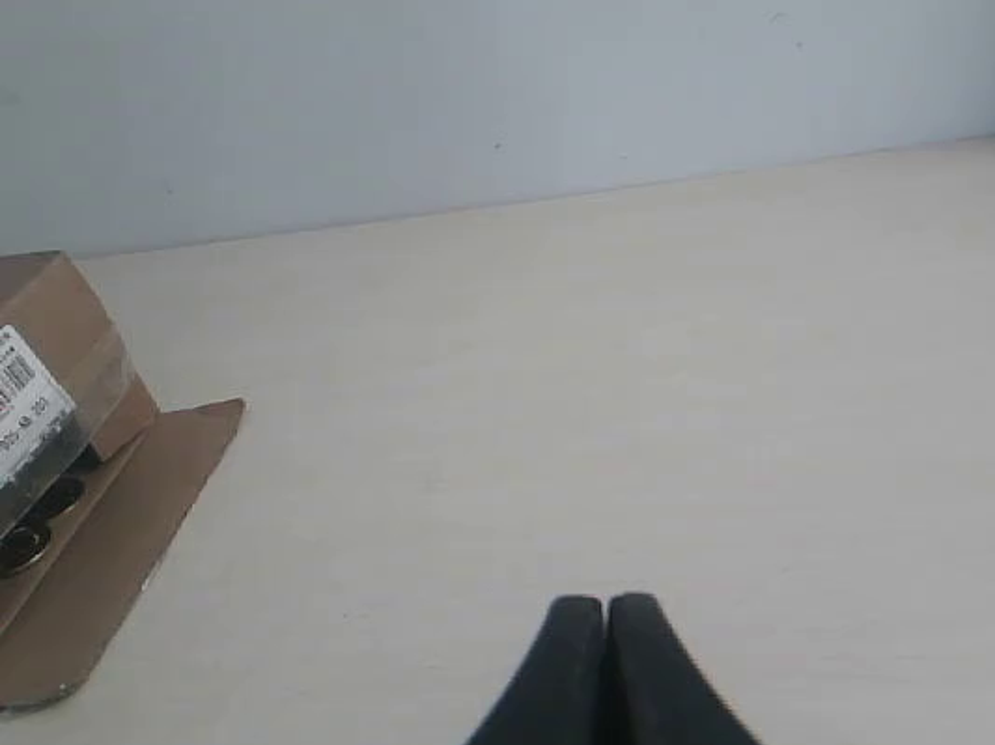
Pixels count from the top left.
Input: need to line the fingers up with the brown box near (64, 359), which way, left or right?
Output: left
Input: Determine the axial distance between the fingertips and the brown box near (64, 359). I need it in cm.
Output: 29.5
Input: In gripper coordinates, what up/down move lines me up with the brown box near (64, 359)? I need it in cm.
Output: 5.3 down
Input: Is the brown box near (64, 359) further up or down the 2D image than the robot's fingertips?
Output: up
